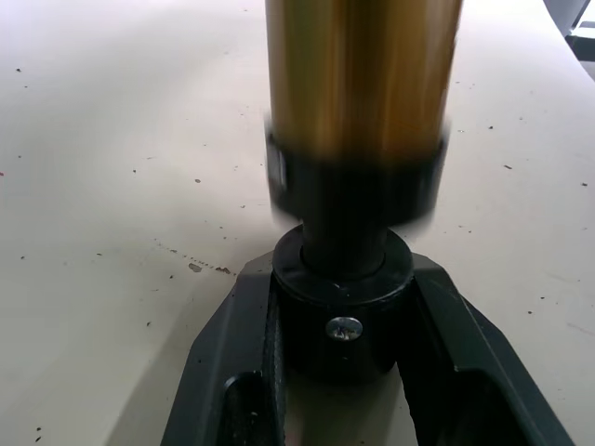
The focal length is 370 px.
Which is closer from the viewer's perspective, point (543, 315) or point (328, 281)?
point (328, 281)

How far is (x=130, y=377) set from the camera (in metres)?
0.09

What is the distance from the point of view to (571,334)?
0.10m

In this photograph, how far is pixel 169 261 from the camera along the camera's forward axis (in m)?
0.11

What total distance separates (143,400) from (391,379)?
0.06 meters

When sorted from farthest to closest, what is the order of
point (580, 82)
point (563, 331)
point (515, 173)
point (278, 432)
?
point (580, 82), point (515, 173), point (563, 331), point (278, 432)

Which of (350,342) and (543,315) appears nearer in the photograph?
(350,342)

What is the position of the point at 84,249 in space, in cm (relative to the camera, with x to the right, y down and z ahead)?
(-6.5, 0.8, 11.2)

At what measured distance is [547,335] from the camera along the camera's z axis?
97 millimetres

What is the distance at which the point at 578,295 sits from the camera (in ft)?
0.35

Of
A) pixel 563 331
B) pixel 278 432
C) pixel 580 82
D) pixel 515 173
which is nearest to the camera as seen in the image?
pixel 278 432

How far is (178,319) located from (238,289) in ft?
0.11

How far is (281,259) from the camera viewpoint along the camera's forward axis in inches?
2.98

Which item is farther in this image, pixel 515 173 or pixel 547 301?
pixel 515 173

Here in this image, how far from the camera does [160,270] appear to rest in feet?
0.35

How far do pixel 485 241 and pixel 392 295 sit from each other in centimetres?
6.8

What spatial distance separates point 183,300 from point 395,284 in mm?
59

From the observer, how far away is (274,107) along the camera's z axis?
61 mm

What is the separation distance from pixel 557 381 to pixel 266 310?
7.6 cm

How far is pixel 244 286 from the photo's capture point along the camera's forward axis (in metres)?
0.07

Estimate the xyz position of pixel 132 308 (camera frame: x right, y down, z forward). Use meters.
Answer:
(-0.044, 0.023, 0.098)

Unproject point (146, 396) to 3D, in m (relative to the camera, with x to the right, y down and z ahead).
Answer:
(-0.034, 0.039, 0.083)

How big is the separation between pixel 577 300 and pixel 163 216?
0.13m
